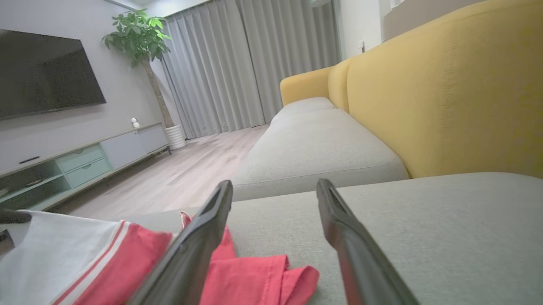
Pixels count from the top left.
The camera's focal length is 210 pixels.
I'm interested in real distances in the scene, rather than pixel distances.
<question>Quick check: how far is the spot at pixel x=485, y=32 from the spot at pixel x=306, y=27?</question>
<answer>11.4 ft</answer>
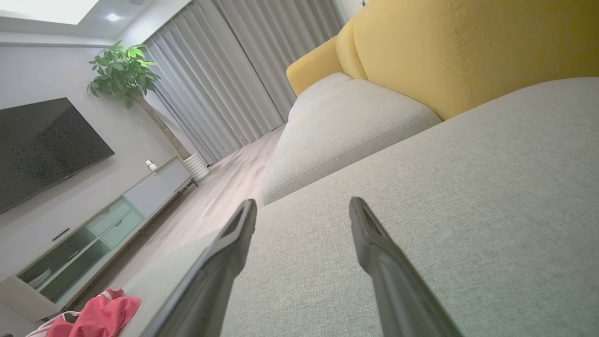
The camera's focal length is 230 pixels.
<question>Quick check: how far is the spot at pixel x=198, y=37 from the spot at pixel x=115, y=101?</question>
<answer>4.8 ft</answer>
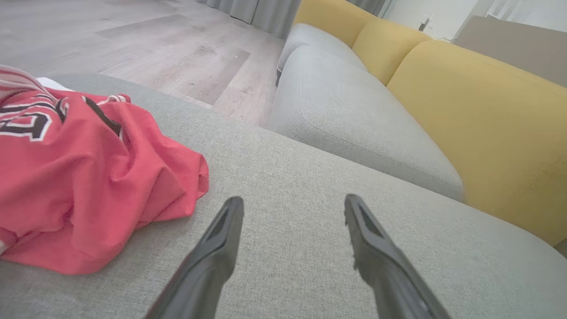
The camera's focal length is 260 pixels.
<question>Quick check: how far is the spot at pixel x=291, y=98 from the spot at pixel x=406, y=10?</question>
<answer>8.0 ft</answer>
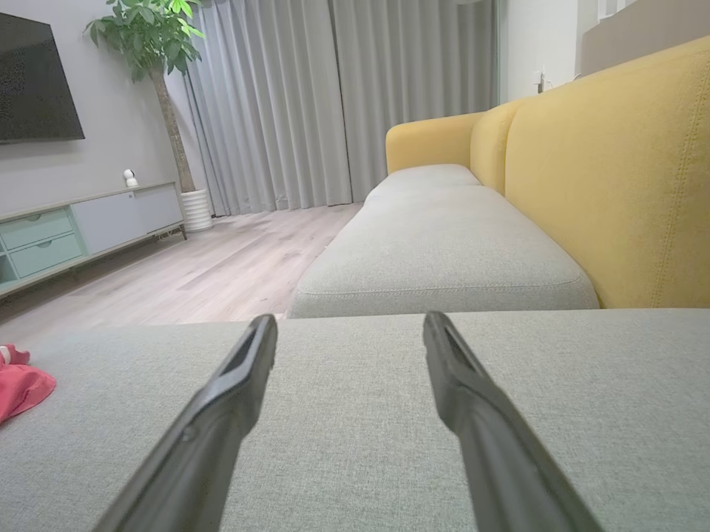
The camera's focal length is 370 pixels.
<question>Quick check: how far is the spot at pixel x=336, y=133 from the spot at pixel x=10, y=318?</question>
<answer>9.9 ft</answer>
